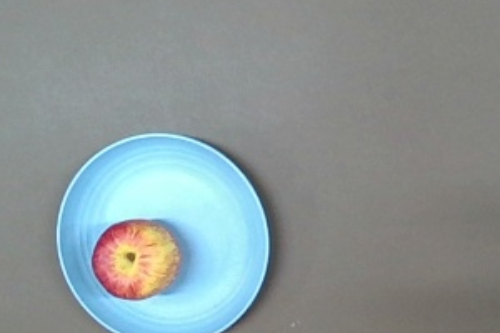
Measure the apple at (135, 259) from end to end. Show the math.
True span ≈ 7.6 cm
Edges: (92, 259), (180, 259)
Apparent span = 180 - 92 = 88 px
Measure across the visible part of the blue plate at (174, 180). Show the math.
True span ≈ 20.0 cm
Edges: (57, 239), (269, 239)
Apparent span = 269 - 57 = 212 px
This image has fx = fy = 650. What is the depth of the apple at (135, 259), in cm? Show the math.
Depth = focal length × true span / apparent span = 650 × 7.6 / 88 = 56.1 cm
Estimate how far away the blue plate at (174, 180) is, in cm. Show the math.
Depth = focal length × true span / apparent span = 650 × 20.0 / 212 = 61.3 cm
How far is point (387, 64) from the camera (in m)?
0.584
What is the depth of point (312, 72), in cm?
58.9
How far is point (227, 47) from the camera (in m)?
0.590
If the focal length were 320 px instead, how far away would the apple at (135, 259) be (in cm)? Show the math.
Depth = focal length × true span / apparent span = 320 × 7.6 / 88 = 27.6 cm
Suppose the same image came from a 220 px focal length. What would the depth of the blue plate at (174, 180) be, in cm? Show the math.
Depth = focal length × true span / apparent span = 220 × 20.0 / 212 = 20.8 cm
